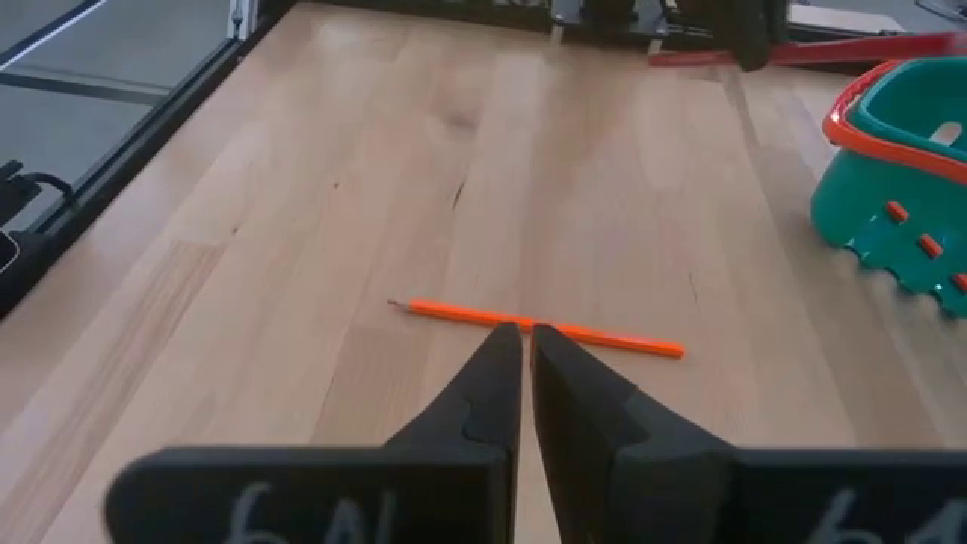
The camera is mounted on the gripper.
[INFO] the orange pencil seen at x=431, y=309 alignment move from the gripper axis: 0.042 m to the left, 0.068 m down
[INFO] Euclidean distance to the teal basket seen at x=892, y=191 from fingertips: 0.321 m
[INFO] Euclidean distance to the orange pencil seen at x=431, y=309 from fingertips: 0.188 m
